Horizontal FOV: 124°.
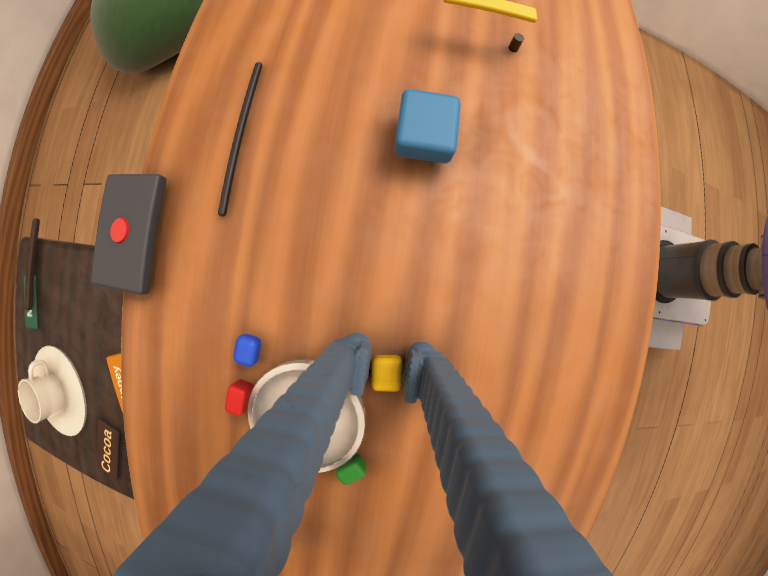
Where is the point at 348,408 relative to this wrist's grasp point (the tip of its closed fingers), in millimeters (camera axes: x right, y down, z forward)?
(-35, 44, 18)

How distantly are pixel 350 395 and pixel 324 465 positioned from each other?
0.08m

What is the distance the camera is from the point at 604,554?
3.706ft

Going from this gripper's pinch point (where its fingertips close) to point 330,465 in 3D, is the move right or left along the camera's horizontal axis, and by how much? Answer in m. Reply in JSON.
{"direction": "left", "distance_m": 0.052}

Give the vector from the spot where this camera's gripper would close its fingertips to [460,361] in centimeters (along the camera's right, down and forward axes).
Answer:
(6.7, 0.0, 1.8)

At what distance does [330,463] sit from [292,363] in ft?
0.35

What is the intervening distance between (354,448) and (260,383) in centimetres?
10.3

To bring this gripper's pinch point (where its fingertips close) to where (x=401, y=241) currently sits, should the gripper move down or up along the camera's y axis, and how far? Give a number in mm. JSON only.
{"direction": "up", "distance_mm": 108}

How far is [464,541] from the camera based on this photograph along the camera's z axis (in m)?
0.09

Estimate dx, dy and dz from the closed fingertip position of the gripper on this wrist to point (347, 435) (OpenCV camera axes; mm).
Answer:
(-37, 72, 19)

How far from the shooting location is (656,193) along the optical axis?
309 mm

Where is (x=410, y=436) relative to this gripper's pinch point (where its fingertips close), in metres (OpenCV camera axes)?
(0.022, 0.074, 0.020)

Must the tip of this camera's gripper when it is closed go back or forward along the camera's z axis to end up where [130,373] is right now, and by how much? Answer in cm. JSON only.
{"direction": "forward", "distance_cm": 2.2}

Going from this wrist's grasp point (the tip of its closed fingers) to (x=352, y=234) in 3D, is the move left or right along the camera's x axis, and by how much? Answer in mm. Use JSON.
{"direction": "left", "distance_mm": 31}

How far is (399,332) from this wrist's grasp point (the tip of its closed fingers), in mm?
35

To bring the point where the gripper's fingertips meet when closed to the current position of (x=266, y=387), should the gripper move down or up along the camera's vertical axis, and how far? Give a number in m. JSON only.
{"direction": "down", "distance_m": 0.027}

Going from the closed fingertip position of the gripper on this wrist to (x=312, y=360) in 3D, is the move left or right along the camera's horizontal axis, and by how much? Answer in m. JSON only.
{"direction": "left", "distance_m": 0.068}

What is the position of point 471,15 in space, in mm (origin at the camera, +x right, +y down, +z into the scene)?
(97, -304, 308)

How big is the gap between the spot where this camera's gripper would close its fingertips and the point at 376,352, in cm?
2.3

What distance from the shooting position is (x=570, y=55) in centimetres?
30.7
